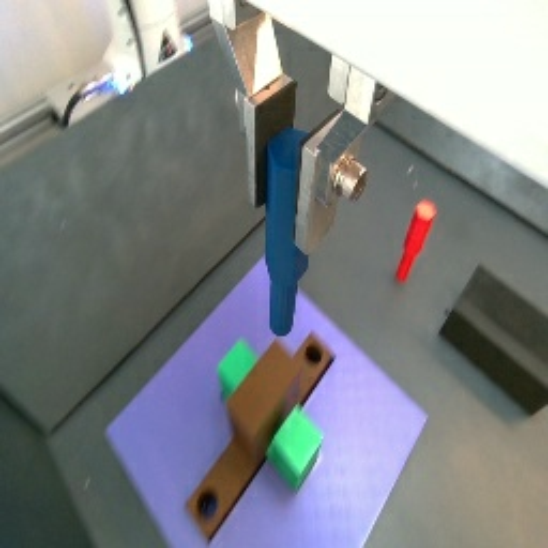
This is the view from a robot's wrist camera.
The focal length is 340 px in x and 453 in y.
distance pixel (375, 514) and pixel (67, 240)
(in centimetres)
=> 38.9 cm
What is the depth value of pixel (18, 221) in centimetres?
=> 35.8 cm
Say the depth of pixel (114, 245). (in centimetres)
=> 41.1 cm
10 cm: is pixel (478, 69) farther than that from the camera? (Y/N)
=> N
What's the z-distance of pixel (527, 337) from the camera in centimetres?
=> 42.0 cm
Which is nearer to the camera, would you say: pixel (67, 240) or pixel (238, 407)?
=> Pixel (238, 407)
